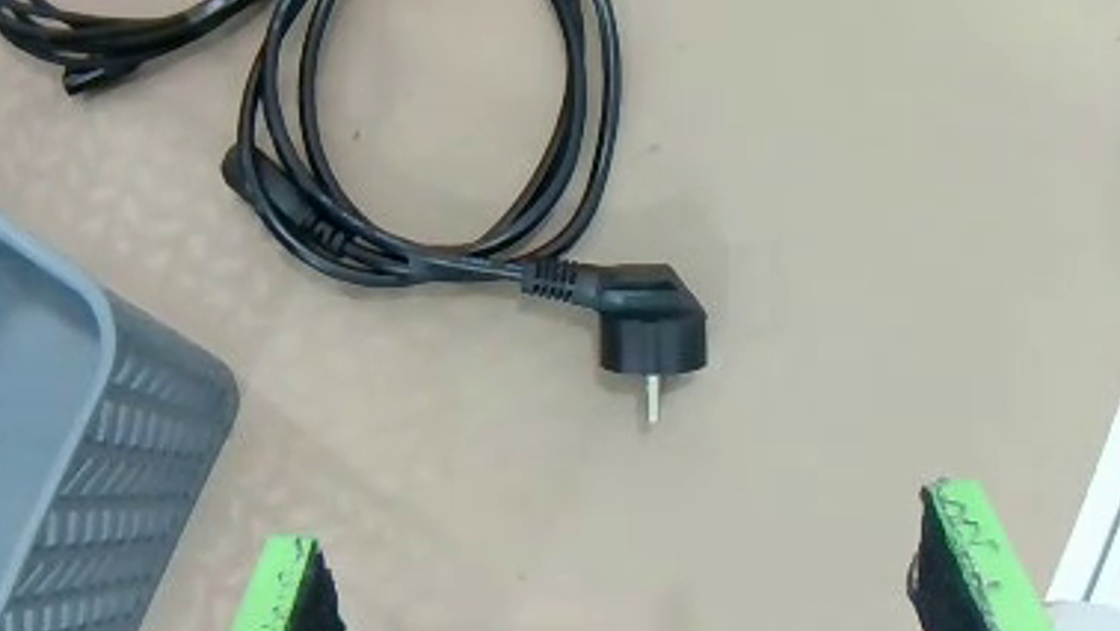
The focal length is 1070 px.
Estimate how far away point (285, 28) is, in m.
0.403
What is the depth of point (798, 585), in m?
0.366
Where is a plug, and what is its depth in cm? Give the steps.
Location: (650, 339)
Opposite edges: (598, 340), (671, 271)
Apparent size = √((671 − 598)² + (340 − 271)²) = 100 px
Physical size ≈ 3.5 cm
Distance = focal length × physical size / apparent size = 1070 × 3.5 / 100 = 37.5 cm
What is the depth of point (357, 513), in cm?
37.3
